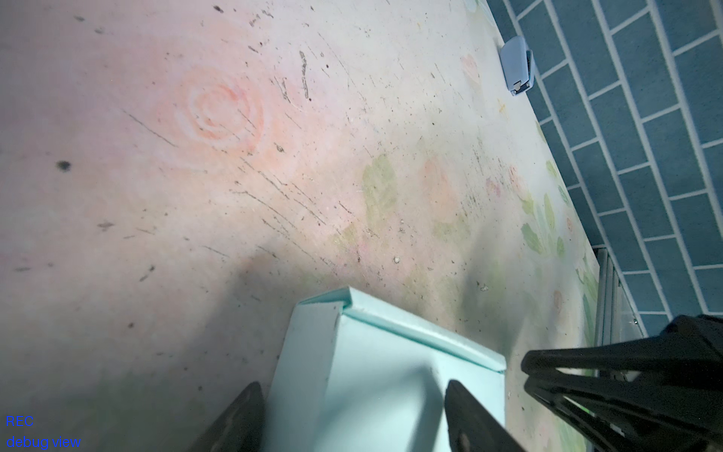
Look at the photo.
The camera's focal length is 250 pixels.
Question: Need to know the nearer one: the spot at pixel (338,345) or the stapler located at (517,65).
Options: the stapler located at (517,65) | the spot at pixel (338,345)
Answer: the spot at pixel (338,345)

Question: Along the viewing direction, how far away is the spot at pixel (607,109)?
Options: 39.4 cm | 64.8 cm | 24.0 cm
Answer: 39.4 cm

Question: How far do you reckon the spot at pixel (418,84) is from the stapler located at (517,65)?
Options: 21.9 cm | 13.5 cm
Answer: 21.9 cm

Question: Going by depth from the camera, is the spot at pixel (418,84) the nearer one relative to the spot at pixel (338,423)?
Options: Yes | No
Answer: No

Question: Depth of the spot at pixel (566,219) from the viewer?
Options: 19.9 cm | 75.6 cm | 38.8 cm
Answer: 38.8 cm

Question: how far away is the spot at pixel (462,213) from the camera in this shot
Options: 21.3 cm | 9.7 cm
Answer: 21.3 cm

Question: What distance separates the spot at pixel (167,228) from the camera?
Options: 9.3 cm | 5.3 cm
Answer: 9.3 cm

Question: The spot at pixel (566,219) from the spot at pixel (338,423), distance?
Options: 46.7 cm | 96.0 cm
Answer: 46.7 cm

